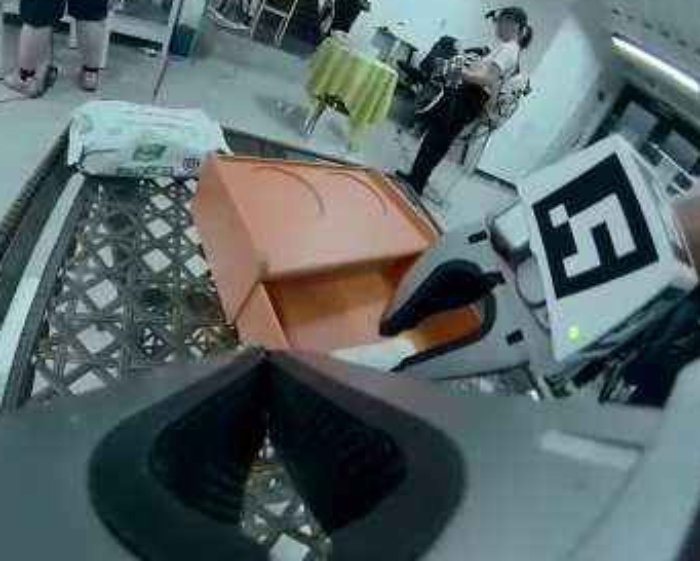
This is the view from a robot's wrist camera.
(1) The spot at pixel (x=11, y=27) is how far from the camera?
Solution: 901 mm
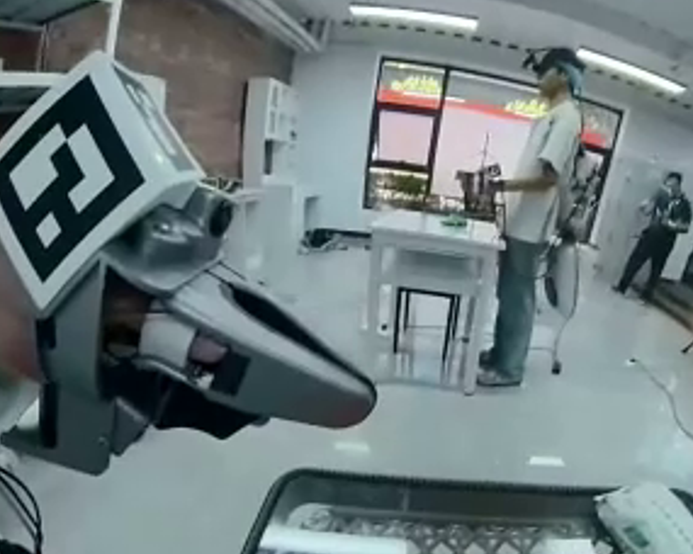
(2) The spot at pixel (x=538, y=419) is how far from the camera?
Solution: 1520 mm
